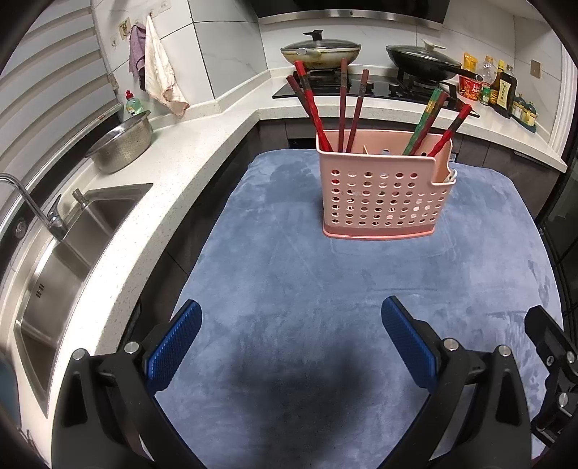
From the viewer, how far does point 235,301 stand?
0.961 feet

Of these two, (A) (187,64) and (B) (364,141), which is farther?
(A) (187,64)

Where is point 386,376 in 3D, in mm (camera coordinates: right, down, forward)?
(112, 164, 201)

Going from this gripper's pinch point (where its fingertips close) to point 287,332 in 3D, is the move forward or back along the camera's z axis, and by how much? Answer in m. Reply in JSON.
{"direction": "forward", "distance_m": 0.126}

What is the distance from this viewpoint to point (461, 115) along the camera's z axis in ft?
0.51

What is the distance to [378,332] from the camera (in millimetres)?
236

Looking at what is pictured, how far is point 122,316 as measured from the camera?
245mm

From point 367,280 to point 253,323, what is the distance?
163mm

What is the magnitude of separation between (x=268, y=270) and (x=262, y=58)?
1.12 metres

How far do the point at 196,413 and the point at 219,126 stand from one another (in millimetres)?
663

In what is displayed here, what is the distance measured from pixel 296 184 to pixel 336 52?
22.92 inches

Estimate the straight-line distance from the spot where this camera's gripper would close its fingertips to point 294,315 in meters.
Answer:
0.15

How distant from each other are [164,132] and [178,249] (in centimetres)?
54.5

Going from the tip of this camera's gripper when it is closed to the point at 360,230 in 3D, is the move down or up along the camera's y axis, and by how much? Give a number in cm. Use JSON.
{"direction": "up", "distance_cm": 4.1}

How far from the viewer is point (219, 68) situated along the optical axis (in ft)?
1.95

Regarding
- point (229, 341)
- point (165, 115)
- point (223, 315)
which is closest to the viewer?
point (229, 341)

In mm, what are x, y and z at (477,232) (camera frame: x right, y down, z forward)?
(333, -4, 291)

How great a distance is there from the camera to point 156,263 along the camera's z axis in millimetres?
336

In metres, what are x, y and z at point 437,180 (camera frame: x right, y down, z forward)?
(0.216, -0.079, 0.267)

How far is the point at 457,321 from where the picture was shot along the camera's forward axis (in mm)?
217

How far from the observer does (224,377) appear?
0.744ft

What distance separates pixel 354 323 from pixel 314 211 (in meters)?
0.20

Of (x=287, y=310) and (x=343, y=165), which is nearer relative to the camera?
(x=343, y=165)

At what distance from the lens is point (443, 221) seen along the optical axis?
31.8 centimetres

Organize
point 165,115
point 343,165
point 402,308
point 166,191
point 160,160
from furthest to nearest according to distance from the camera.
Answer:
point 165,115, point 160,160, point 166,191, point 343,165, point 402,308

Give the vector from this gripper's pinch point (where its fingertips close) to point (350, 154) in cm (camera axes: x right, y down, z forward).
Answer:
(6.5, -11.9, 8.9)

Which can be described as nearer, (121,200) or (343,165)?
(343,165)
